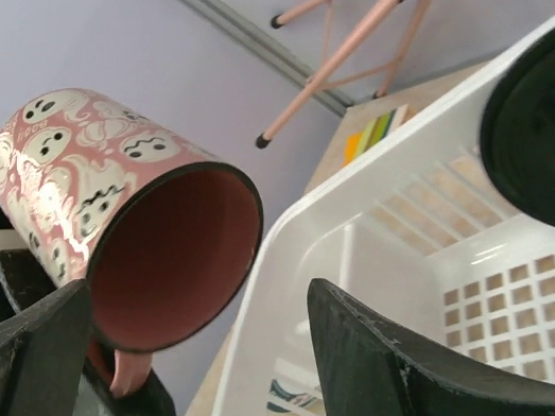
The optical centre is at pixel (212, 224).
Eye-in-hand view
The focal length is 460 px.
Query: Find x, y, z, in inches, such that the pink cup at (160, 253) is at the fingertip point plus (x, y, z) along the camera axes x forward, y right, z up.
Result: (2.4, -0.8, 0.3)
